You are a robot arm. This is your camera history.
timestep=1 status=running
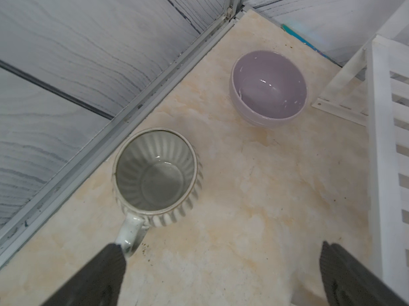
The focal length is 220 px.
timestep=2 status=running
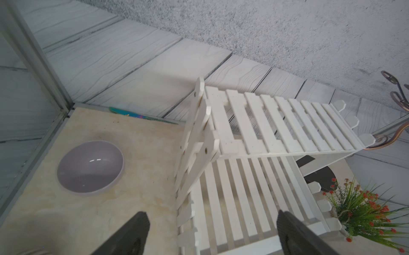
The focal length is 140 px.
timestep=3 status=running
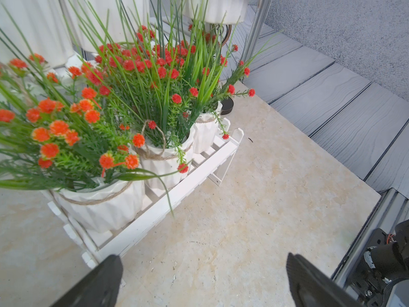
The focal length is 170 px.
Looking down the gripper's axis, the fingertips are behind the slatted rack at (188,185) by 0.157 m.
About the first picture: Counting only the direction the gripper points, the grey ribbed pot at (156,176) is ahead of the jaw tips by 0.168 m.
